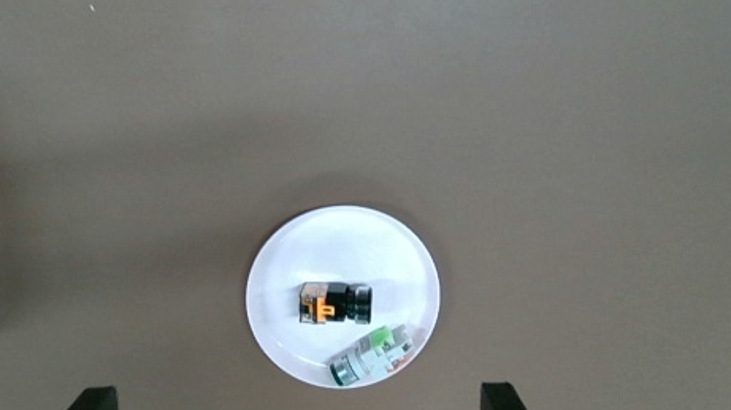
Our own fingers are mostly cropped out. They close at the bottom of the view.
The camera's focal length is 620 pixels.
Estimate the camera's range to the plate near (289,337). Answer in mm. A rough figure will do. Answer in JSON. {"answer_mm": 596}
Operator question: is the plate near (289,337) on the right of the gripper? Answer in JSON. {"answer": false}
